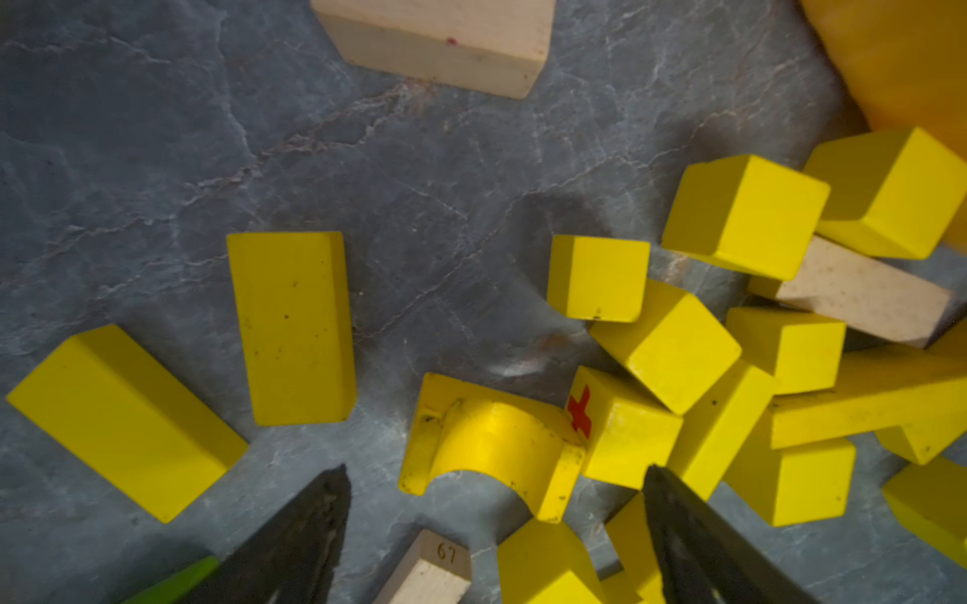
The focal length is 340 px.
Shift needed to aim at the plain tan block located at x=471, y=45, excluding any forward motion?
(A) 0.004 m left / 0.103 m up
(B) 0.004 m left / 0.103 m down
A

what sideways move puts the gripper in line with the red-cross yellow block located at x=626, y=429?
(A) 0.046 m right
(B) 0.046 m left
A

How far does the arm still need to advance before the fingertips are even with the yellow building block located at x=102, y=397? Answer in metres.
0.020 m

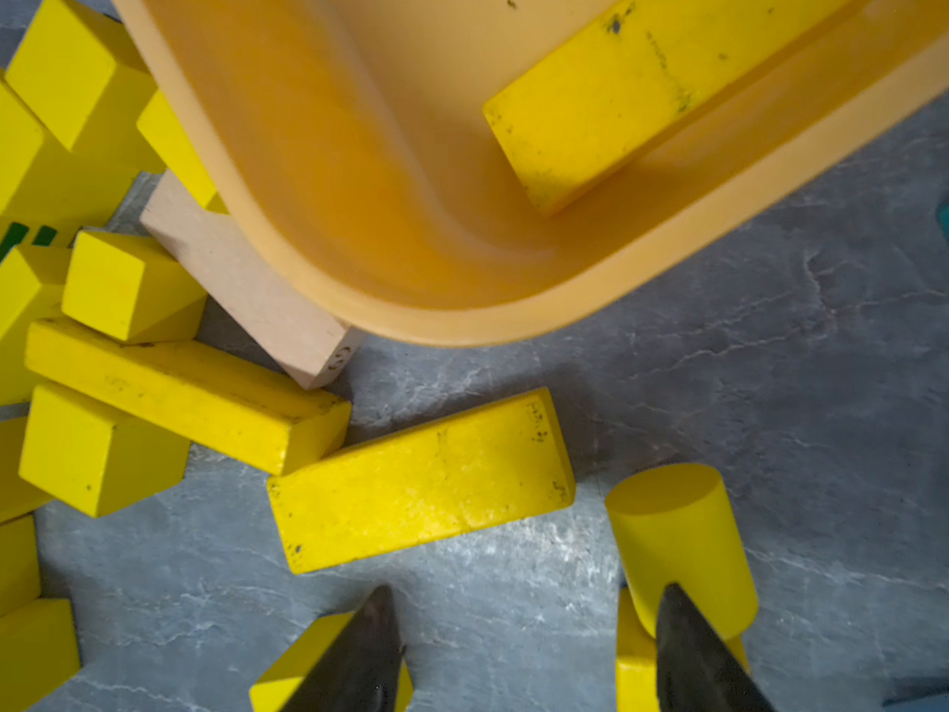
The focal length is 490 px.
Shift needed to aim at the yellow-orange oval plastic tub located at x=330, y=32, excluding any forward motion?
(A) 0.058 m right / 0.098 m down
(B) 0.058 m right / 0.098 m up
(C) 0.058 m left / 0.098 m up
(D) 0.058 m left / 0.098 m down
C

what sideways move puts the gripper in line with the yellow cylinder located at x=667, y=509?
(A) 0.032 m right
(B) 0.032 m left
A

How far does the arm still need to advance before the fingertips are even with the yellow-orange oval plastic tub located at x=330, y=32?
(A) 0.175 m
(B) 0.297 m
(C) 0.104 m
C

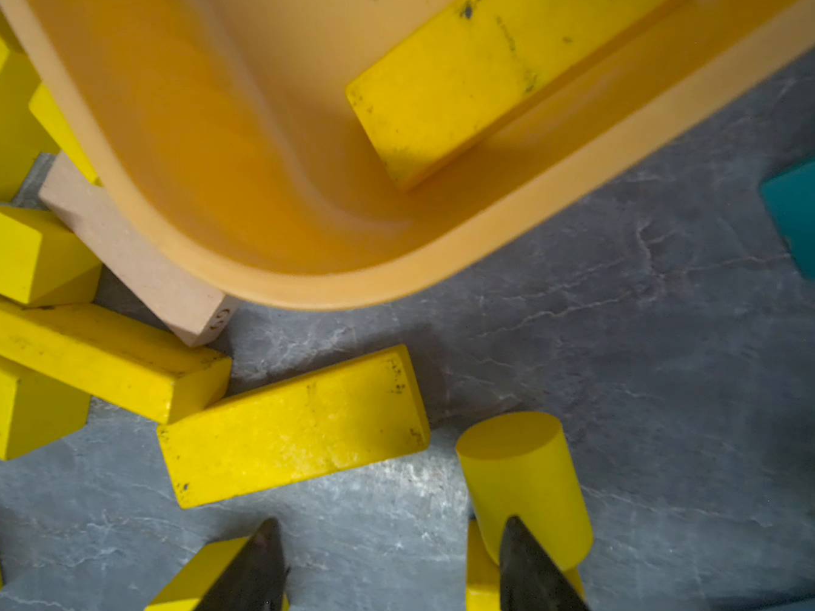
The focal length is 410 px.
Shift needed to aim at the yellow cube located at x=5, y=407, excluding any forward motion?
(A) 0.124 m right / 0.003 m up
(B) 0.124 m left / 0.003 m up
B

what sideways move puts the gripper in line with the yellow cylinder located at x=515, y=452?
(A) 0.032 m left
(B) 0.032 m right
B

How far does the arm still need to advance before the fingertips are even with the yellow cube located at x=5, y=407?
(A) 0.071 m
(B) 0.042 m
B

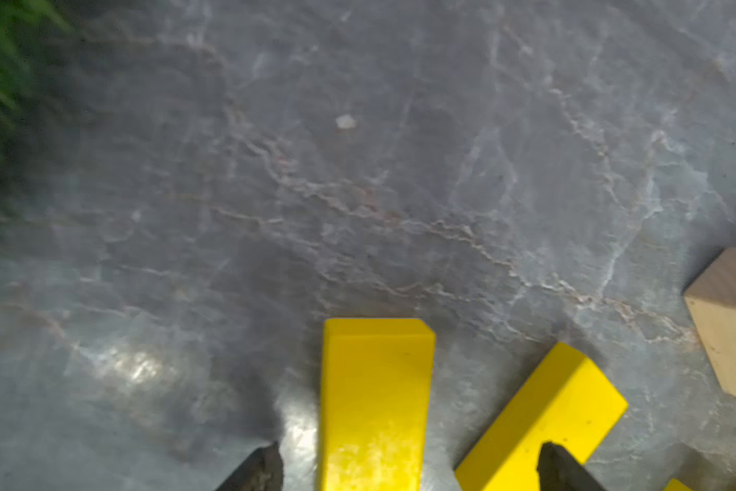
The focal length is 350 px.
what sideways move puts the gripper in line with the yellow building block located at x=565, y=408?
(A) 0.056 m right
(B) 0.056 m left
A

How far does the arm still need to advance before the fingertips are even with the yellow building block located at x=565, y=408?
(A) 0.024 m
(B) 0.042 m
A

